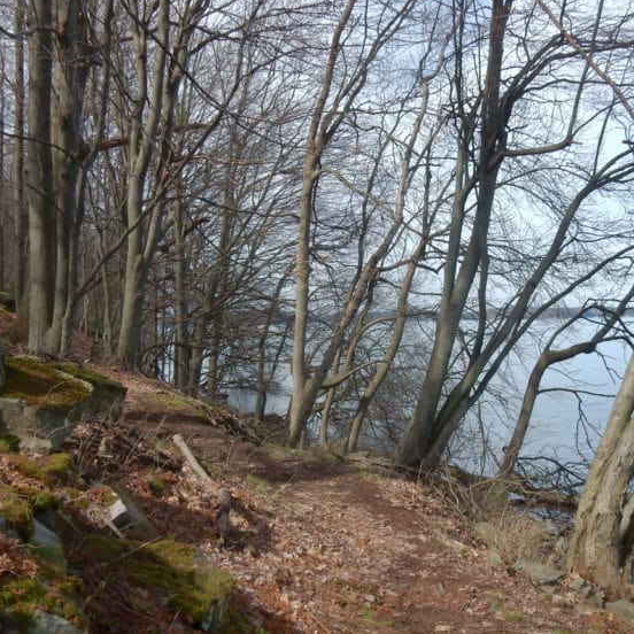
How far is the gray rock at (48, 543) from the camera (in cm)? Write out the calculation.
Edge pixels: (32, 520), (66, 568)
Actual size ≈ 26.1 cm
Apparent size = sqrt((66 - 32)^2 + (568 - 520)^2) = 59 px
Focal length ≈ 790 px
Distance from the camera = focal length * actual size / apparent size = 790 * 26.1 / 59 = 349.5 cm
